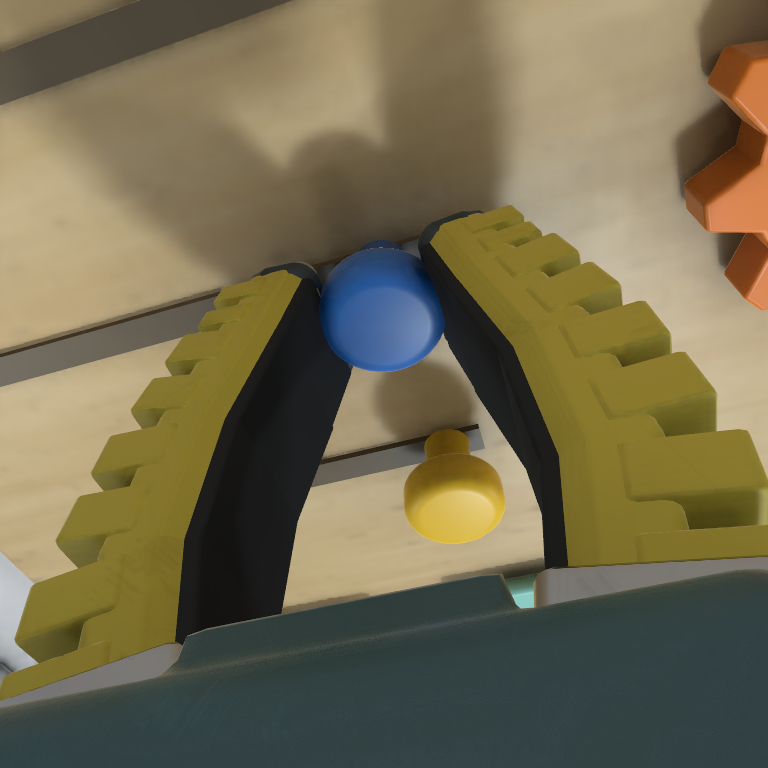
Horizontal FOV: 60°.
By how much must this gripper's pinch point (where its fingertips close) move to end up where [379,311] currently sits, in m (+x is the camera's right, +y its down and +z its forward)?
(-0.001, 0.001, -0.009)

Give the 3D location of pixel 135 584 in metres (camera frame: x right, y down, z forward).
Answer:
(-0.029, 0.024, 0.079)

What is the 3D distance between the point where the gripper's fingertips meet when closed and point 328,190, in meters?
0.029

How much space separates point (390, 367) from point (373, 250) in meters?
0.024

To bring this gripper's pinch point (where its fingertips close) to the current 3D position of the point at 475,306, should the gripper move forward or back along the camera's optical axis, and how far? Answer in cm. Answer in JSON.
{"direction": "back", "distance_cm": 3.3}

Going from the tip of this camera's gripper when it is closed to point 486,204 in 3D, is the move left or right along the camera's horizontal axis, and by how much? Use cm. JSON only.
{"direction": "right", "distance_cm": 2.3}

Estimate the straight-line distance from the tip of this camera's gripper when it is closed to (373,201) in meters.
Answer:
0.025

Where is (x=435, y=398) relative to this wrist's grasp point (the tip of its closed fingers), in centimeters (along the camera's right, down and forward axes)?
(1.4, 1.9, 4.1)

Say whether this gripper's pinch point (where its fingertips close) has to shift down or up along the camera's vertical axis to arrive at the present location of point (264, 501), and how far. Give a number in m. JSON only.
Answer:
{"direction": "down", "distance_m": 0.034}

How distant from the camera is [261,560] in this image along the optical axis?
0.328 feet

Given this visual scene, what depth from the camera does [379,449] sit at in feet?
0.623

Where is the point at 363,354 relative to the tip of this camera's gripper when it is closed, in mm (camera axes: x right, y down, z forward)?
(-4, 9, -3)

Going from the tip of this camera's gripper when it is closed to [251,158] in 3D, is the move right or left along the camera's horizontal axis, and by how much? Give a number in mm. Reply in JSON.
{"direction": "left", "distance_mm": 28}

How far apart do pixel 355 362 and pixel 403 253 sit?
0.080 ft

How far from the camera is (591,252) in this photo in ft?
0.504

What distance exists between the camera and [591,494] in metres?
0.069

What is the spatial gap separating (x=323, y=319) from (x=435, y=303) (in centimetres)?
2.3

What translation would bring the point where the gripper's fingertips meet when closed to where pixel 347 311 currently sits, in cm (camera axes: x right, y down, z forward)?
(-0.7, 0.1, -0.9)

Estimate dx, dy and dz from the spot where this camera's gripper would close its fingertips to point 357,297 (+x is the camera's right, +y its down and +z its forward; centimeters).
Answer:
(-0.5, -0.1, -1.1)

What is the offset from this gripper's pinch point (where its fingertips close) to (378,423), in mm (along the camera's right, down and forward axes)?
(-1, 26, 46)
